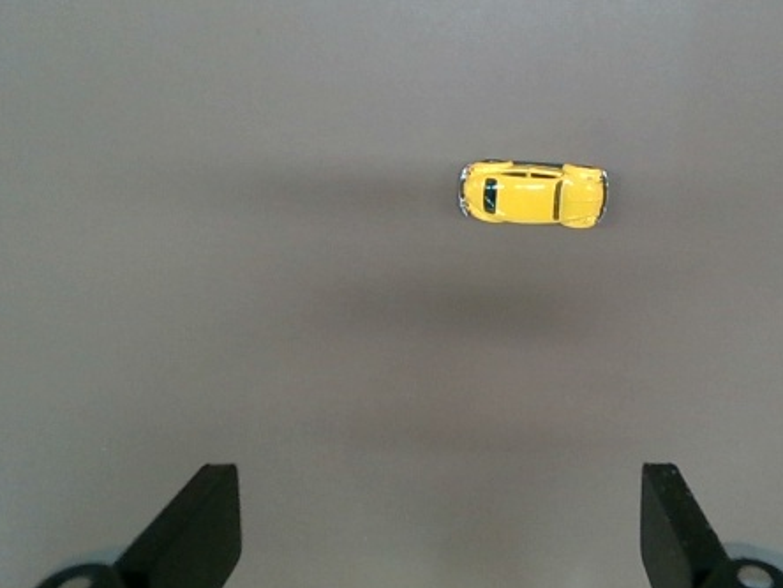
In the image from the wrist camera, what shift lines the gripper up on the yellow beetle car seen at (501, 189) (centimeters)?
Right 2.2 centimetres and up 5.4 centimetres
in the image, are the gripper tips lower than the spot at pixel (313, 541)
No
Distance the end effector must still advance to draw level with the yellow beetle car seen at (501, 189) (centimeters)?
34.1 centimetres
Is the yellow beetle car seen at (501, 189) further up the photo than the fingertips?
Yes
